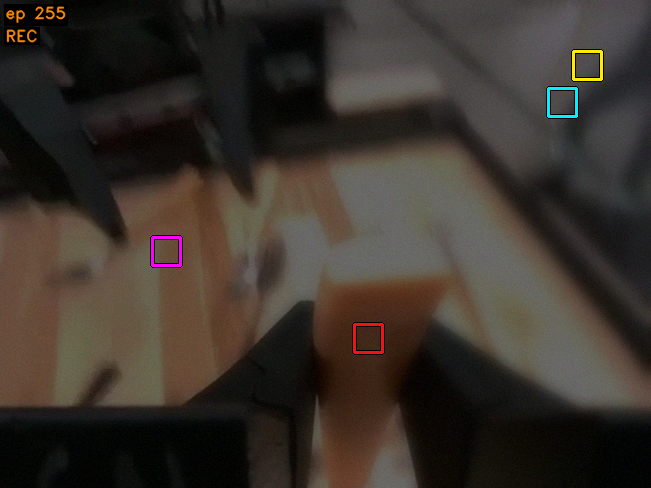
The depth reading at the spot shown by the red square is 8 centimeters.
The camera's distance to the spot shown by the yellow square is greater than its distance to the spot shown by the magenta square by 211 centimeters.
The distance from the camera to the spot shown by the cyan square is 230 centimeters.
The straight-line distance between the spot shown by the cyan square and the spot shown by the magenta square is 242 centimeters.
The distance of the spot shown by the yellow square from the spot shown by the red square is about 309 centimeters.
